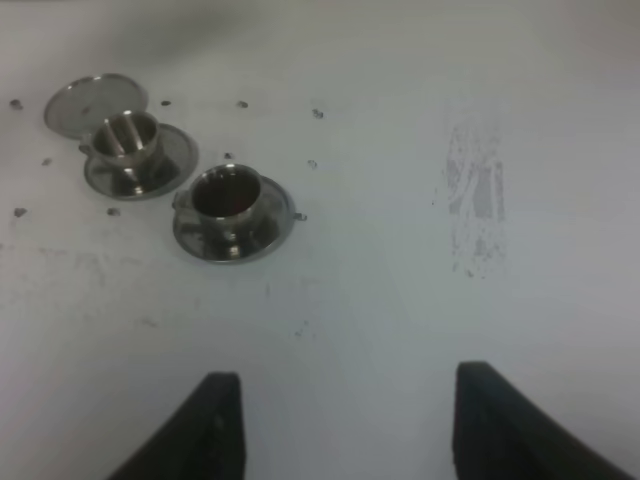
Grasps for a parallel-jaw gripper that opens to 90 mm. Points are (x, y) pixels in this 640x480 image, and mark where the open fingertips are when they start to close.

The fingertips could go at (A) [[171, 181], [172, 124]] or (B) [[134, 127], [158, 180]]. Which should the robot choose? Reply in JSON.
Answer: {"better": "B", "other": "slips"}

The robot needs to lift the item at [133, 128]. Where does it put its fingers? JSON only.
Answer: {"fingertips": [[119, 192], [161, 124]]}

